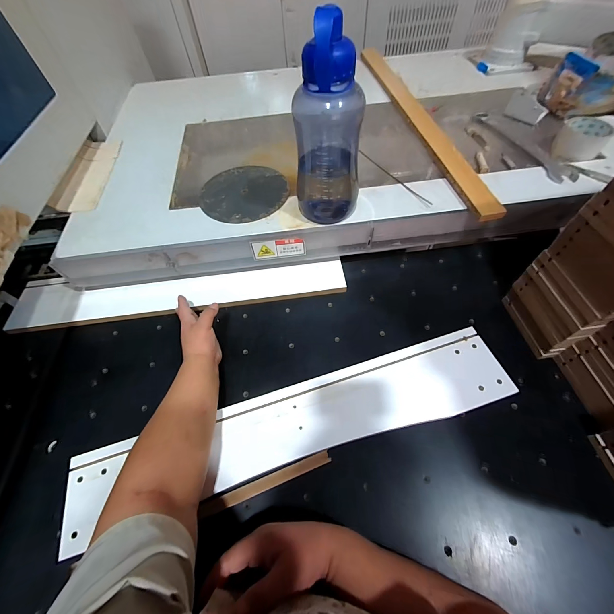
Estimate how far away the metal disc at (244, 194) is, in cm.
57.7
